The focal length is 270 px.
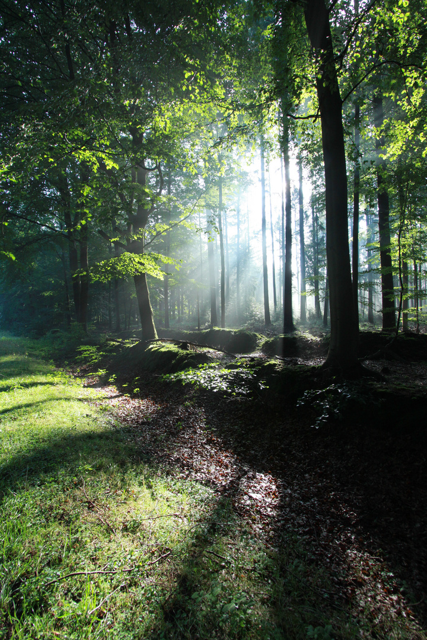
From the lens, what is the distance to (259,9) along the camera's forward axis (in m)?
6.27

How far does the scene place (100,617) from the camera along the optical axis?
177 centimetres

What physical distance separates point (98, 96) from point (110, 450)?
8.71 metres

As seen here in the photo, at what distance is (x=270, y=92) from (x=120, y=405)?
864 centimetres

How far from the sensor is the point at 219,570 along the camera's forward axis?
7.75 ft

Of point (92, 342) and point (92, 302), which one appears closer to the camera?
point (92, 342)

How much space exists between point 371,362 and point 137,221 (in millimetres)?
11134

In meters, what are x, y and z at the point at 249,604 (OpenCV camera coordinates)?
(0.28, 2.21, 2.06)

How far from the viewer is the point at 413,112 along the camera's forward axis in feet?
22.7

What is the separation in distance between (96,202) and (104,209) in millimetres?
679

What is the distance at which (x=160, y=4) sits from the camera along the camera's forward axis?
21.9 ft

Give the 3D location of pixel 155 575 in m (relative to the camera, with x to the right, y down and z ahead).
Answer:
(-0.48, 2.09, 2.17)

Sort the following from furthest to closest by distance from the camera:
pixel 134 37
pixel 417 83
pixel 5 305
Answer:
pixel 5 305 → pixel 134 37 → pixel 417 83

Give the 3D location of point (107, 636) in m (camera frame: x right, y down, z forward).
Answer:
(-0.66, 1.98, 1.66)

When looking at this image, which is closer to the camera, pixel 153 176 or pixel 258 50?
pixel 258 50

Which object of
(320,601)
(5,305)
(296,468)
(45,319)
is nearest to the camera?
(320,601)

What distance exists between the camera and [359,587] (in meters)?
2.36

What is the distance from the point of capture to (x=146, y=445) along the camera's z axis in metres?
4.83

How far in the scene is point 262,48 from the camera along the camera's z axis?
7391 mm

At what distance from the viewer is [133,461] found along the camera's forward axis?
4035mm

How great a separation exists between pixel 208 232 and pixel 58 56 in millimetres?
10199

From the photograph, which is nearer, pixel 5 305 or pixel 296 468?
pixel 296 468

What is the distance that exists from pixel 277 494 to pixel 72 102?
9.84 m
